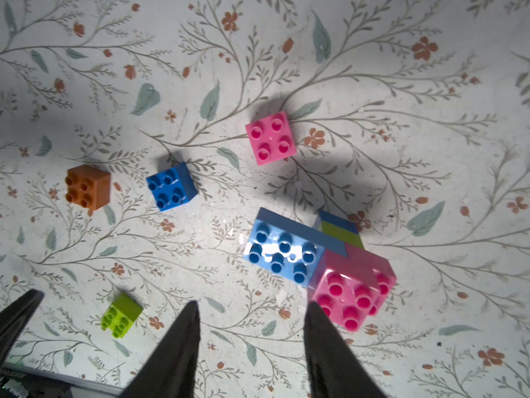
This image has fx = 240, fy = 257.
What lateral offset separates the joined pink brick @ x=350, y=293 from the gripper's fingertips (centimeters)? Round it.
Estimate: 5 cm to the right.

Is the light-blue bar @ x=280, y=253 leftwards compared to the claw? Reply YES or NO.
NO

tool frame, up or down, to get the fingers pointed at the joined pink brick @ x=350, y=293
The gripper should go down.

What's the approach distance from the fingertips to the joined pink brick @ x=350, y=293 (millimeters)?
Approximately 35 mm.

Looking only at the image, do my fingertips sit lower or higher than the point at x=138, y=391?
The fingertips are higher in the image.

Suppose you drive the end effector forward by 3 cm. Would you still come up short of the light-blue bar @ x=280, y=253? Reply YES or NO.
YES

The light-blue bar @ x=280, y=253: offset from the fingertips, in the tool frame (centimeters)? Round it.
It's 2 cm to the right, 3 cm down and 6 cm forward.

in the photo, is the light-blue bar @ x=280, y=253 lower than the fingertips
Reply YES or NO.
NO.

